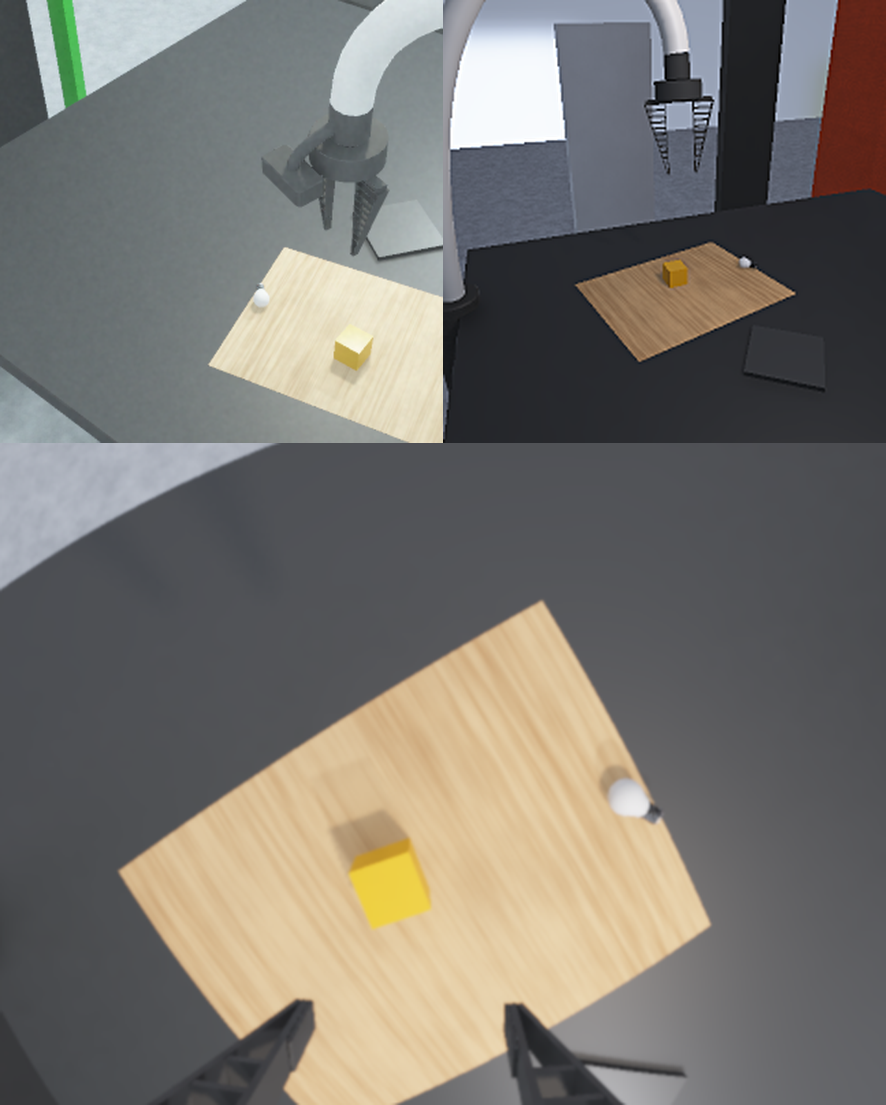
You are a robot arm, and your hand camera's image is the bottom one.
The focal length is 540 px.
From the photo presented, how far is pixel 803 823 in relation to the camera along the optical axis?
0.338 meters

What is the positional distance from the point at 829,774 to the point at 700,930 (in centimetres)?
15.4

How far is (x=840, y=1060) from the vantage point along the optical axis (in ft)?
1.212

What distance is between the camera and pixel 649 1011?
349 millimetres

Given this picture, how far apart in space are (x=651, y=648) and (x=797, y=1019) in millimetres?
338

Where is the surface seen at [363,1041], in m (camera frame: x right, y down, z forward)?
(-0.056, 0.185, 0.341)

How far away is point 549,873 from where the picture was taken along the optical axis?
33.2 centimetres

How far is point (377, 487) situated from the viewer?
0.988 ft

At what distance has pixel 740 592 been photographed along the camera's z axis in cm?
31.7

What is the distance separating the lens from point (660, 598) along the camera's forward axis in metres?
0.316

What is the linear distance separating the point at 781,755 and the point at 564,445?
259mm

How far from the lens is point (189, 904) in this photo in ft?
1.069

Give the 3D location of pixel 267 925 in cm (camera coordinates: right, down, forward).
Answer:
(-11.4, 9.8, 32.9)

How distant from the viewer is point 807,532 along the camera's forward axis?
0.313 meters

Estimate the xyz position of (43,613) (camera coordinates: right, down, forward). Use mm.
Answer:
(-283, -114, 299)
